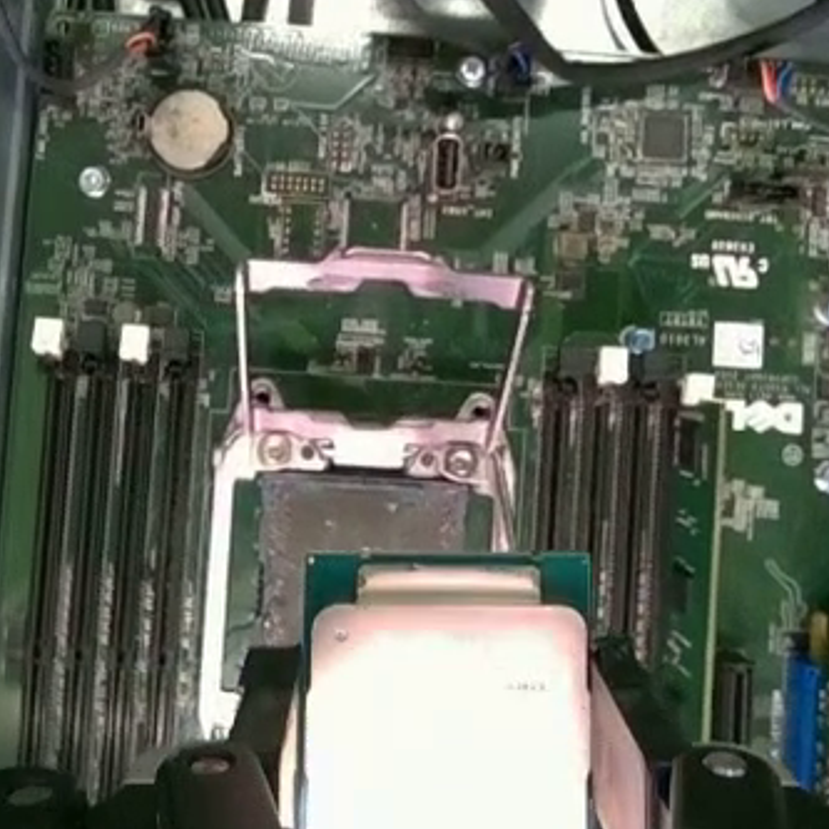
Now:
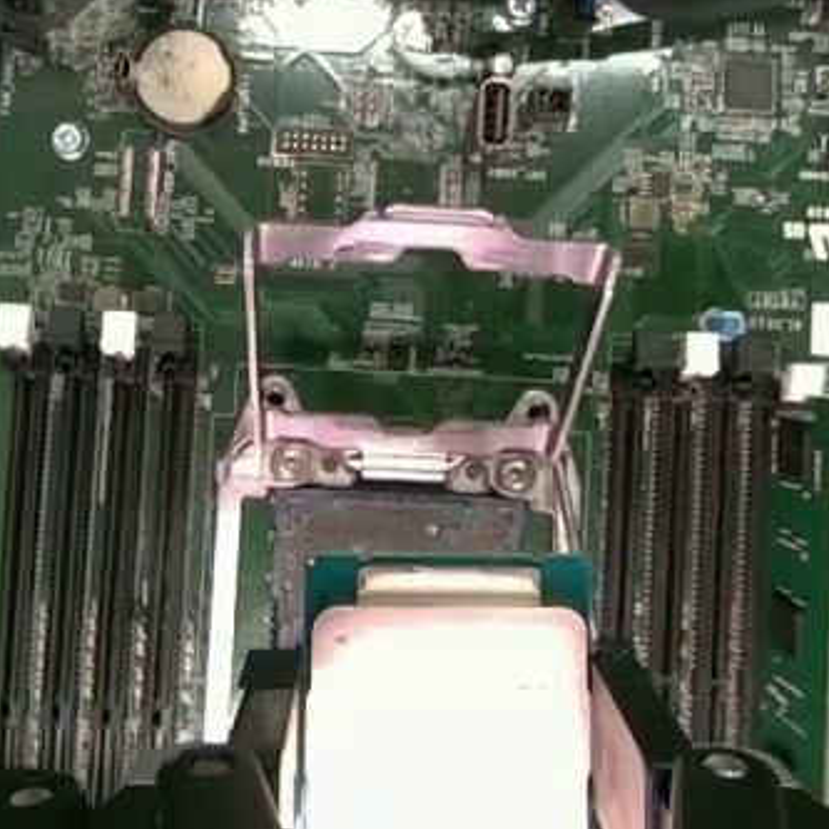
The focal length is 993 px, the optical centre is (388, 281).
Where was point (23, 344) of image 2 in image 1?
[56, 351]
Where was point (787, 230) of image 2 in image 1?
[695, 260]
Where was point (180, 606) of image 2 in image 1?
[182, 568]
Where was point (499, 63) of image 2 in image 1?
[451, 121]
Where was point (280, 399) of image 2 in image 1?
[266, 398]
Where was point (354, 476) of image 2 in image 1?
[327, 462]
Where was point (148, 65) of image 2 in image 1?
[159, 120]
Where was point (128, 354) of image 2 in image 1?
[141, 360]
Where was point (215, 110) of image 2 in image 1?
[215, 157]
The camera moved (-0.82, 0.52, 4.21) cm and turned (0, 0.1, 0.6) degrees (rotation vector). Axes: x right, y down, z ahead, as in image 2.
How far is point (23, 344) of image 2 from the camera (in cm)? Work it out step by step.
In image 1: (56, 351)
Lens distortion: small
Without the rotation = (56, 351) rotated by (0, -0.1, -0.6) degrees = (55, 355)
Disparity in x = 55 − 23 = 32 px
Pixels from centre = 55 − 388 = -333 px
Depth = (focal length × move right − pixels from centre × move ahead) / disparity = (993 × (-0.82) − (-333) × 4.21) / 32 = (-814.26 − (-1401.93)) / 32 = 587.67 / 32 = 18.4 cm
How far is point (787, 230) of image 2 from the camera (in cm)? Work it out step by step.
In image 1: (695, 260)
Lens distortion: small
Without the rotation = (695, 260) rotated by (0, -0.1, -0.6) degrees = (693, 257)
Disparity in x = 693 − 787 = -94 px
Pixels from centre = 693 − 388 = 305 px
Depth = (focal length × move right − pixels from centre × move ahead) / disparity = (993 × (-0.82) − 305 × 4.21) / (-94) = (-814.26 − 1284.05) / (-94) = -2098.31 / (-94) = 22.3 cm
